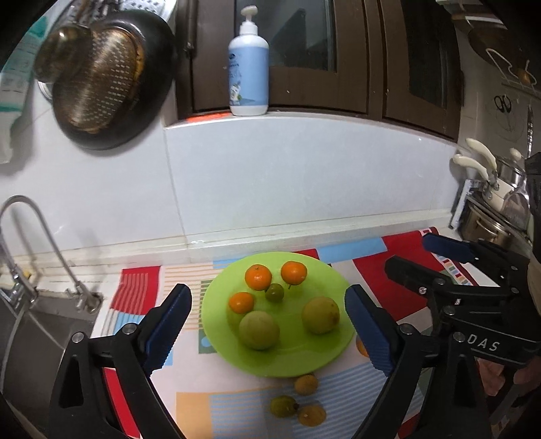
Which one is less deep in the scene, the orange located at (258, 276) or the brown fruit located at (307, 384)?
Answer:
the brown fruit
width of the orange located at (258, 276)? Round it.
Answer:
0.04 m
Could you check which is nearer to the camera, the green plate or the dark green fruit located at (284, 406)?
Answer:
the dark green fruit
